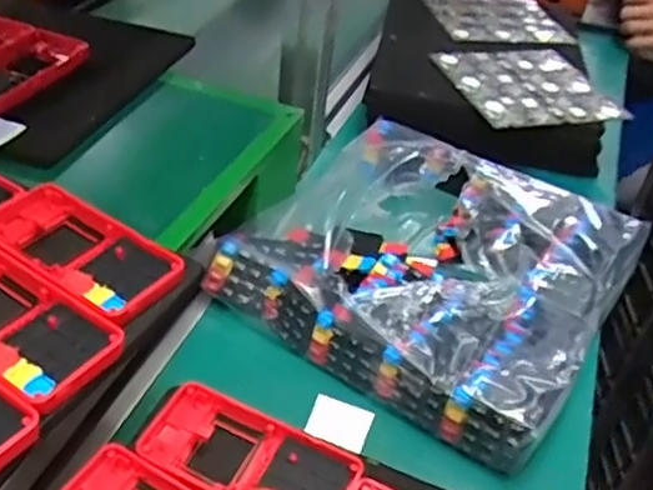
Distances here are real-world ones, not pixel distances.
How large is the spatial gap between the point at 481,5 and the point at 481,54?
0.17 meters

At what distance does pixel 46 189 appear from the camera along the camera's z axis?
46.8 cm

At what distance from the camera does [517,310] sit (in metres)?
0.55

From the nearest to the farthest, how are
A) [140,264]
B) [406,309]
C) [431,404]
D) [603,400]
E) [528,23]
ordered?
[140,264] < [431,404] < [406,309] < [528,23] < [603,400]

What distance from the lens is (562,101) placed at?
80.3 cm

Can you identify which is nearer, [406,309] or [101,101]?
[406,309]

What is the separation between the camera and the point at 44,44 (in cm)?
63.1

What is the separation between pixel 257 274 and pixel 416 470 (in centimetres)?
18.8

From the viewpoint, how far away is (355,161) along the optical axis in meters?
0.74

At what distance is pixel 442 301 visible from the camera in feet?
1.83

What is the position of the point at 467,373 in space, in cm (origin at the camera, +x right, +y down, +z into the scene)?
(9.5, 8.6, 50.0)

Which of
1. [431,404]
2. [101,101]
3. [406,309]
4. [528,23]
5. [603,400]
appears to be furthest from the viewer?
[603,400]

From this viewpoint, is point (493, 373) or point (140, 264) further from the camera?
point (493, 373)

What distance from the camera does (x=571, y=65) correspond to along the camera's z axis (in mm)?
881

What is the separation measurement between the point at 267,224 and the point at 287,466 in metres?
0.24

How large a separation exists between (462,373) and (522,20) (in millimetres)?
642

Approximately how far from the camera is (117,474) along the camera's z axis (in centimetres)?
40.5

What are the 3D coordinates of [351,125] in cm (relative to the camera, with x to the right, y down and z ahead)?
(2.7, -12.9, 79.4)

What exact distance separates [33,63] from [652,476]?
2.818 feet

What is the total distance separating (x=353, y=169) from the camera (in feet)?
2.40

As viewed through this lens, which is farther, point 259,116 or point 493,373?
point 259,116

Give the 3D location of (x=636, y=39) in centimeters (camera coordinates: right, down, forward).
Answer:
(45.8, -30.5, 111.8)

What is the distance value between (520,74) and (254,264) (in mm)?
440
